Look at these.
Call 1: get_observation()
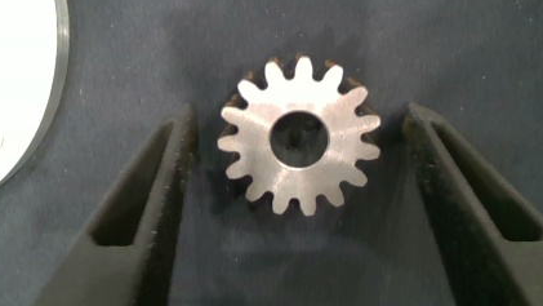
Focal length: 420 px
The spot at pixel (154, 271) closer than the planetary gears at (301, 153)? Yes.
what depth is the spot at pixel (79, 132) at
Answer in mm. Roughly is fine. 135 millimetres.
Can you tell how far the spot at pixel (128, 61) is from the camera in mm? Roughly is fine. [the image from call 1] 129 millimetres.
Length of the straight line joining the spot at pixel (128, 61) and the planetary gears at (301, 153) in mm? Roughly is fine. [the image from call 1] 61 millimetres.
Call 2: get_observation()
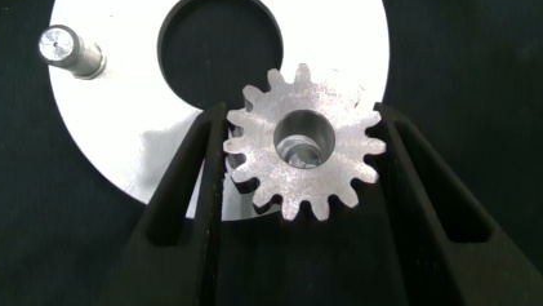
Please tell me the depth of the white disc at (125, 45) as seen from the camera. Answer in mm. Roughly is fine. 163 millimetres.
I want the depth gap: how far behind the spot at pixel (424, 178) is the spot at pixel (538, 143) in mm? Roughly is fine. 85 millimetres.
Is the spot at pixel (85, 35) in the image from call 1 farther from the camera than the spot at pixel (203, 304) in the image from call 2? Yes.
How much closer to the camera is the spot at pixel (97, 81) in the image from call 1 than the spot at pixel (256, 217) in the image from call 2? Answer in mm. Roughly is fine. 45 millimetres.
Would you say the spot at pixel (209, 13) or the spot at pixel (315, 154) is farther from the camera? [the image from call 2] The spot at pixel (209, 13).
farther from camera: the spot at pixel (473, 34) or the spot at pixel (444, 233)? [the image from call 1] The spot at pixel (473, 34).
